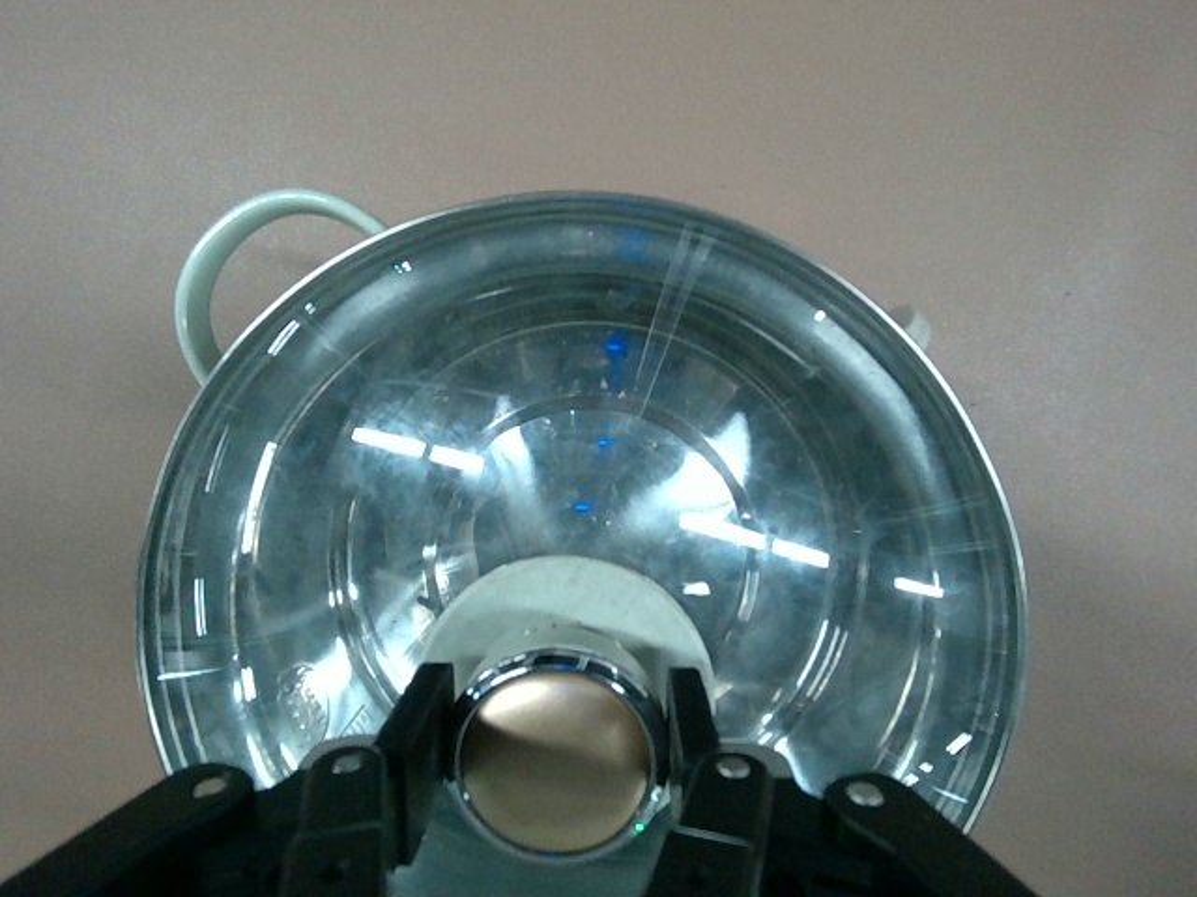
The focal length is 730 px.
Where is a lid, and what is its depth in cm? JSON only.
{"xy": [621, 382], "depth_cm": 21.4}
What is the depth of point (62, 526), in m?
0.338
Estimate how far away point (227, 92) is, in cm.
31.5
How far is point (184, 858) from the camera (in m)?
0.096
